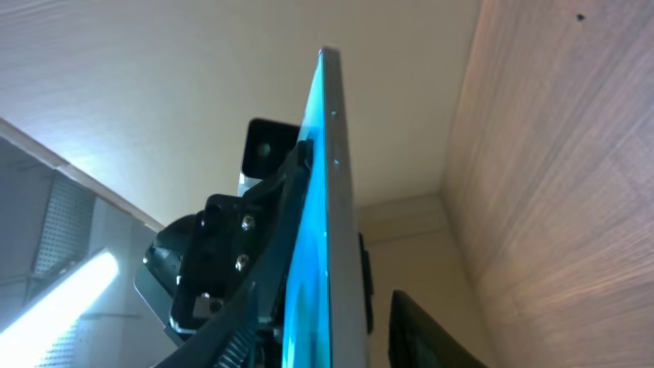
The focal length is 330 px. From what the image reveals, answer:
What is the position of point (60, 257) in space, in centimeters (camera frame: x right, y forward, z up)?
(-181.1, 225.9, -50.9)

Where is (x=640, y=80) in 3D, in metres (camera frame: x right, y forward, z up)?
(0.238, 0.247, 0.077)

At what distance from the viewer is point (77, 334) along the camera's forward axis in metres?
2.21

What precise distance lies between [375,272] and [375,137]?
0.39 m

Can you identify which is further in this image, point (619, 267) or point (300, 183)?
point (619, 267)

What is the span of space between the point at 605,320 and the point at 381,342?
555 millimetres

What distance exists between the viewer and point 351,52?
1.648 ft

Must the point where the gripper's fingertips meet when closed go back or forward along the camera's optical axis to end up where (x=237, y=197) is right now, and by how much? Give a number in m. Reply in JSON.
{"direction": "forward", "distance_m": 0.082}

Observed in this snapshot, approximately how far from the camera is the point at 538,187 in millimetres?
422

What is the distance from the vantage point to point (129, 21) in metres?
0.42

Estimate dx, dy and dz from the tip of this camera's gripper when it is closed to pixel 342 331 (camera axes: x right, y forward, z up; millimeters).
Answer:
(4, -31, 6)

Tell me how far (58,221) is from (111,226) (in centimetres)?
41.4

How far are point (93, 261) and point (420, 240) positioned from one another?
7.516 feet

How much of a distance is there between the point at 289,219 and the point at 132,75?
0.49 meters

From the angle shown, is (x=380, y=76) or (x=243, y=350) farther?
(x=380, y=76)

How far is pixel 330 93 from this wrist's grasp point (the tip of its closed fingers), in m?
0.07

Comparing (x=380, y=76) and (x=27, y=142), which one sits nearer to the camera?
(x=380, y=76)

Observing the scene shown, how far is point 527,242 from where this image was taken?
0.48 meters

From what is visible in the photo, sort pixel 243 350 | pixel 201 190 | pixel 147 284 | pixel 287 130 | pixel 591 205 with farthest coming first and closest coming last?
pixel 201 190, pixel 591 205, pixel 147 284, pixel 287 130, pixel 243 350

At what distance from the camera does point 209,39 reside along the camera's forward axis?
0.46 metres

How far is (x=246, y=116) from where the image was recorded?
59.6cm

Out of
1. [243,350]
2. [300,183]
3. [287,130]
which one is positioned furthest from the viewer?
[287,130]

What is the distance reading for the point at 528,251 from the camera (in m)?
0.49

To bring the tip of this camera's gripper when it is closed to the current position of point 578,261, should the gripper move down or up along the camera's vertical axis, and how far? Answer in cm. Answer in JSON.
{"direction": "down", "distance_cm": 5.3}

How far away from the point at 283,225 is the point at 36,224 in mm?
2819

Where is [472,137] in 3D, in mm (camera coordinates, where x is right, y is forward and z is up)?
(274, 608, 84)

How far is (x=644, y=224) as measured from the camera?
0.894ft
